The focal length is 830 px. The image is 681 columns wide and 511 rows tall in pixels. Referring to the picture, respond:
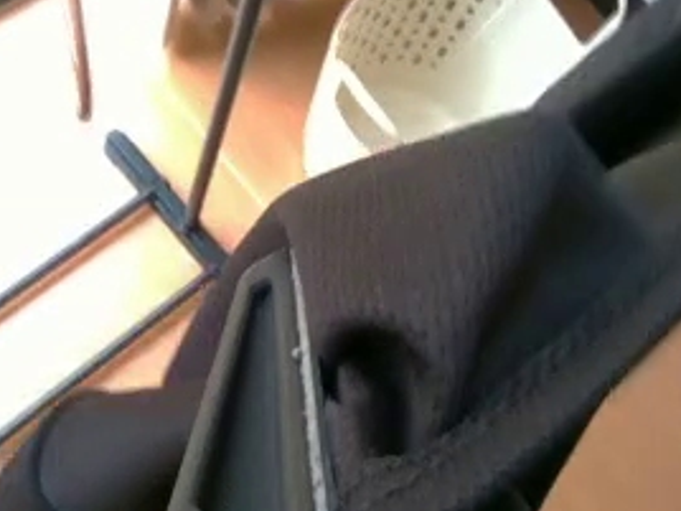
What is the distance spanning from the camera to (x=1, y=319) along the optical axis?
3.984 ft

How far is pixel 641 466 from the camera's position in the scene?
140.8cm

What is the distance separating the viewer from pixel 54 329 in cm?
123.4

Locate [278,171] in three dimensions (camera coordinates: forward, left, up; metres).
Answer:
(1.429, 0.109, 0.141)

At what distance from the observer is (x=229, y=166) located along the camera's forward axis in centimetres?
140.8

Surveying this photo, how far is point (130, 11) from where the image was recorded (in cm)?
142.2

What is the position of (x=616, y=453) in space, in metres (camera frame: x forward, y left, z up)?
(1.404, -0.455, -0.332)

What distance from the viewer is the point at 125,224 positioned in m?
1.322

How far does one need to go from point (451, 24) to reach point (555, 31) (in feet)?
0.574

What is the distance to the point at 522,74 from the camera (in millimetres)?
1394

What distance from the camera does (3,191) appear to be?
50.39 inches

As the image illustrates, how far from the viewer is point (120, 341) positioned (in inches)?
48.91

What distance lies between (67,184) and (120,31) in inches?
11.97

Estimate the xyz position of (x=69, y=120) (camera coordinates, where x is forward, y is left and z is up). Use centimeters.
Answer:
(134.9, 44.8, 22.2)
